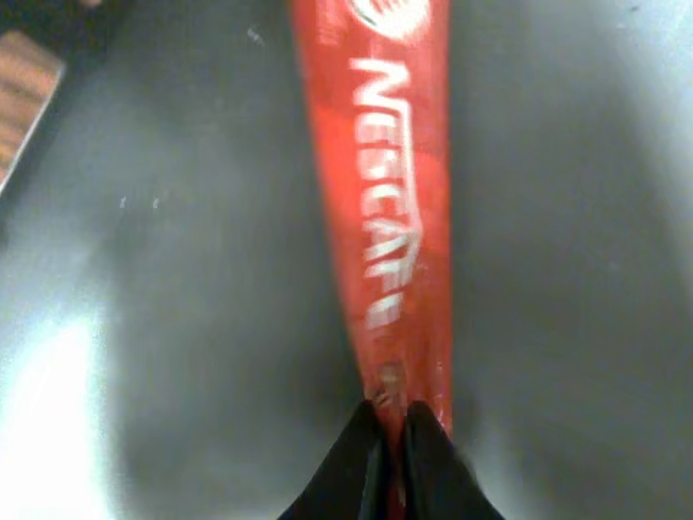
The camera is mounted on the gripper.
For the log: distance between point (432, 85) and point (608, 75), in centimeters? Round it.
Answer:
4 centimeters
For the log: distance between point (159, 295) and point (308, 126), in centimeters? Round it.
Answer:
4 centimeters
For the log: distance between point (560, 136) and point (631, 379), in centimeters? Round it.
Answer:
6 centimeters
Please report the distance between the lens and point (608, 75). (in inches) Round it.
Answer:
4 inches
